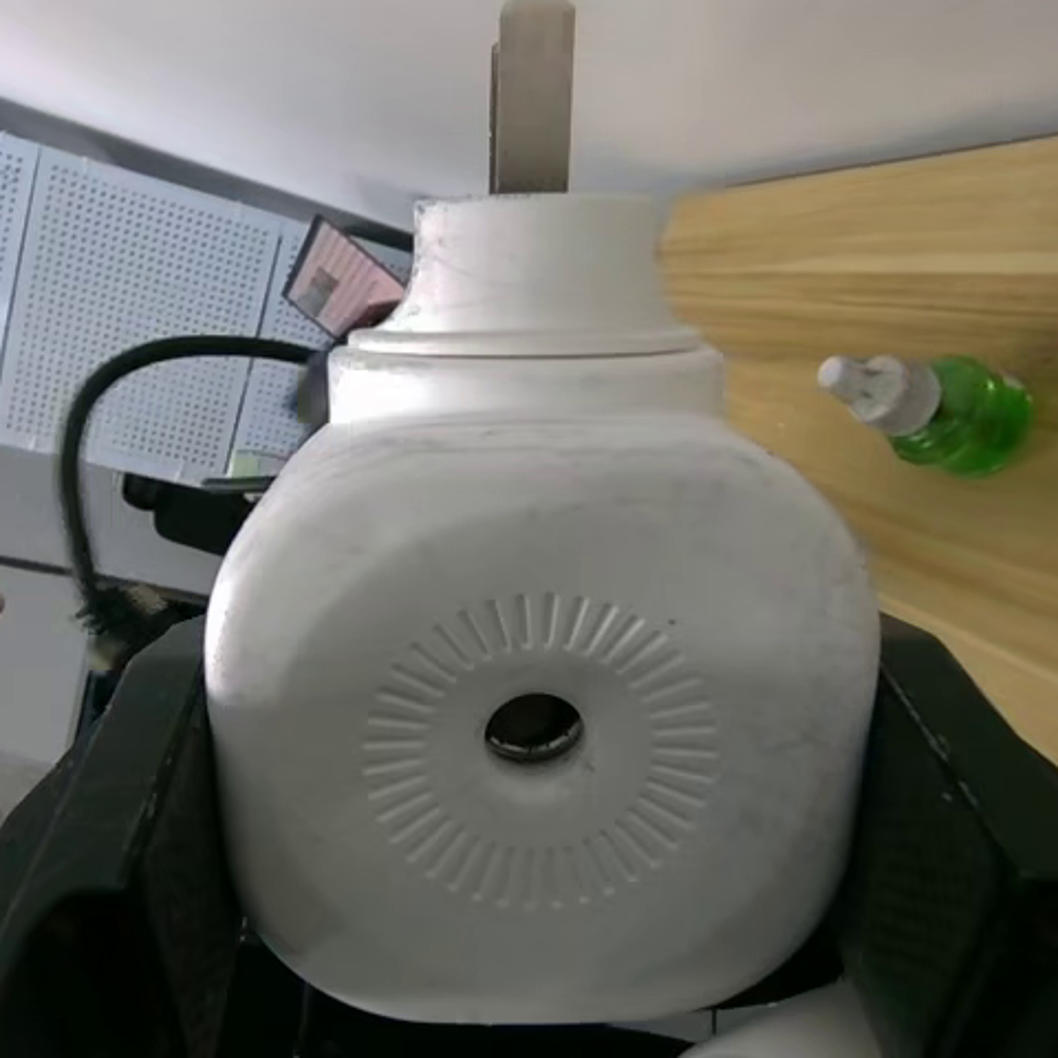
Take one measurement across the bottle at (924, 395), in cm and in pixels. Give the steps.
Actual size ≈ 3.9 cm
Edges: (908, 459), (934, 359)
Size in pixels = √((934 − 908)² + (459 − 359)²) = 103 px
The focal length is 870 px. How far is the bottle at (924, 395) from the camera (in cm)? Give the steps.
Depth = focal length × actual size / size in pixels = 870 × 3.9 / 103 = 32.9 cm
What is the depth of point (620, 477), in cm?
6.6
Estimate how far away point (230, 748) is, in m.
0.071
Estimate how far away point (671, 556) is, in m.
0.067
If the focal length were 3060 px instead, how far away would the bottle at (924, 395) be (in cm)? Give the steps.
Depth = focal length × actual size / size in pixels = 3060 × 3.9 / 103 = 115.9 cm
